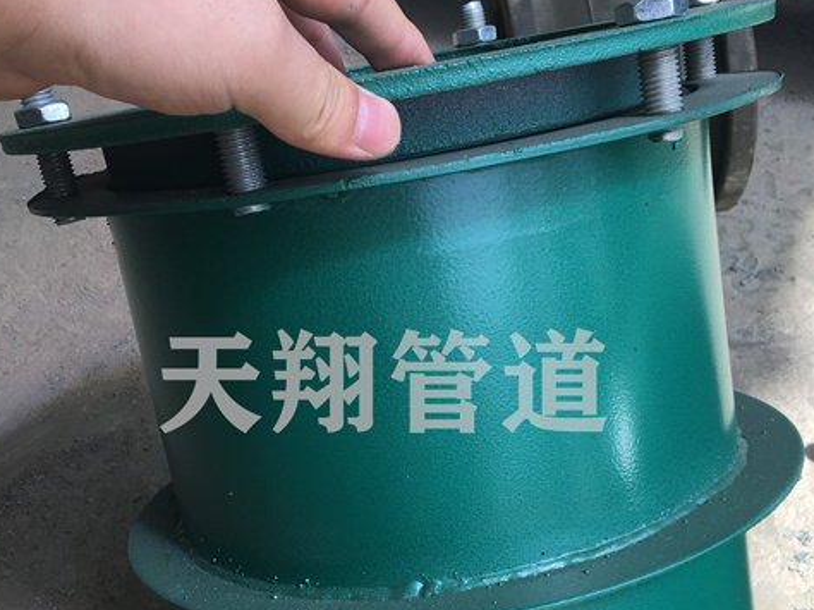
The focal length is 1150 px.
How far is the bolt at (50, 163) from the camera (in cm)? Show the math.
Edges: (32, 95), (75, 192)
Actual size: about 3.8 cm
Size in pixels = sqrt((75 - 32)^2 + (192 - 95)^2) = 106 px
Depth = focal length * actual size / size in pixels = 1150 * 3.8 / 106 = 41.2 cm
